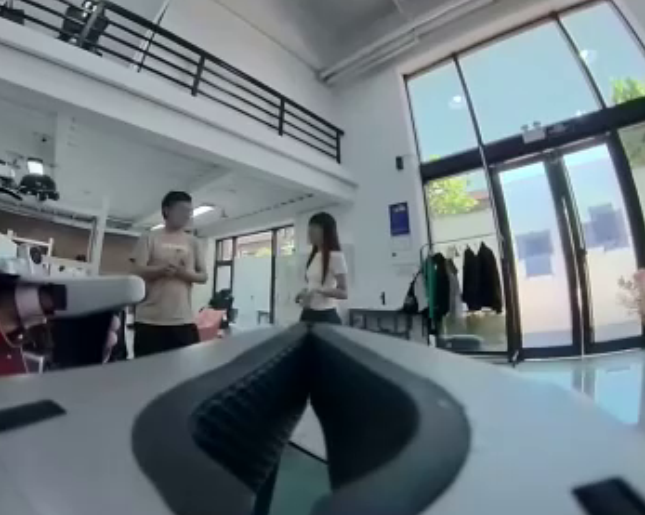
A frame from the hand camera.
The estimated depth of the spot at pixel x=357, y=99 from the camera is 168.8 inches.
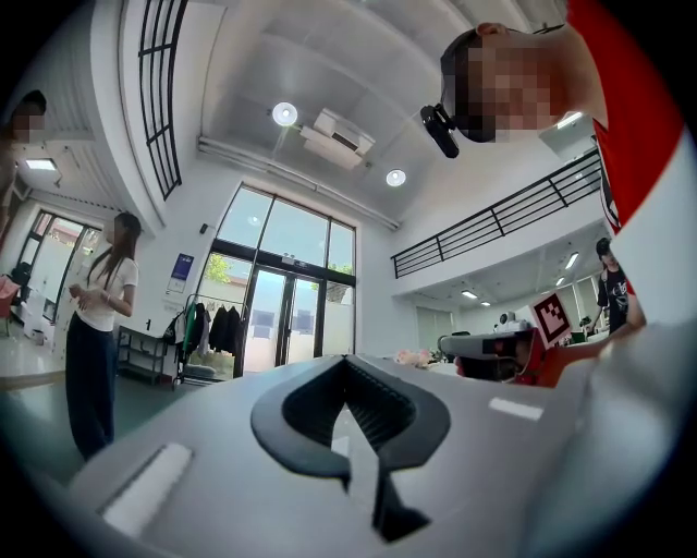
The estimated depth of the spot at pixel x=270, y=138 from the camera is 133.2 inches.
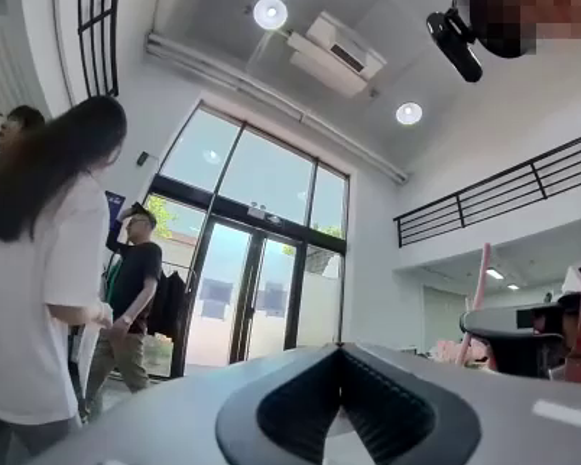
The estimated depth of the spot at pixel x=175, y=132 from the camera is 124.5 inches.
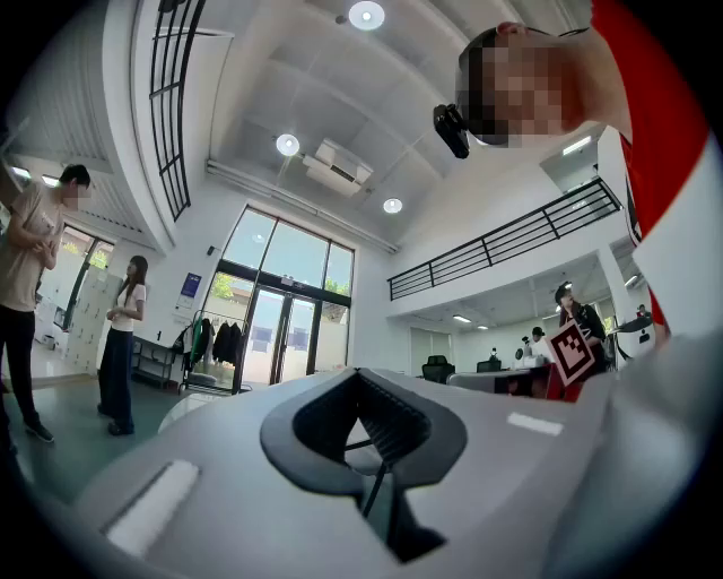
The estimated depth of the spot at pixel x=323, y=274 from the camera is 186.6 inches.
